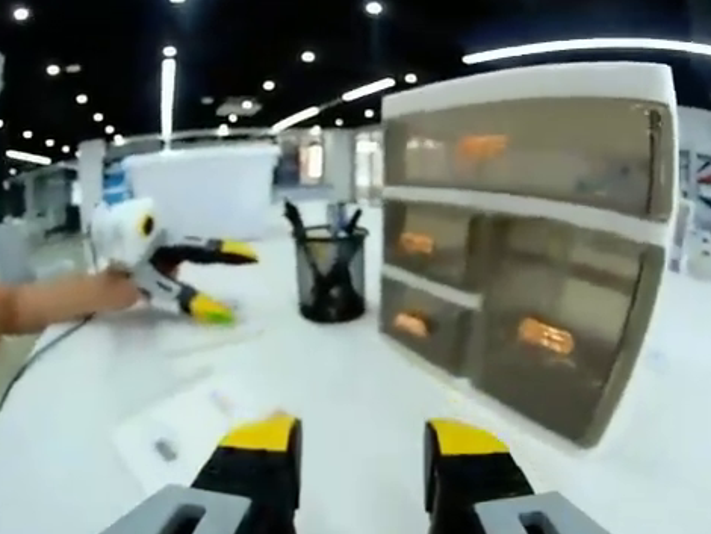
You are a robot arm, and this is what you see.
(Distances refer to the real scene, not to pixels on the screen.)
<question>Give me the direct distance from the spot at pixel [583, 77] to the spot at pixel [150, 77]. Roughly is fine. Write numbers in words.</question>
<answer>five hundred fourteen centimetres</answer>
<question>At what distance from the camera does the spot at pixel [363, 369] appear? Roughly is fine. Write numbers in words.</question>
<answer>twenty-seven centimetres</answer>
<question>I need to know if the spot at pixel [277, 363] is closer than 13 centimetres to the camera. (yes/no)</question>
<answer>no</answer>
<question>Length of the straight line joining the spot at pixel [478, 192] and the spot at pixel [363, 369]? Roughly is fine. Write numbers in words.</question>
<answer>seventeen centimetres</answer>
<question>How far away from the viewer does the spot at pixel [525, 451] sit? Roughly is fine. Write numbers in words.</question>
<answer>sixteen centimetres</answer>
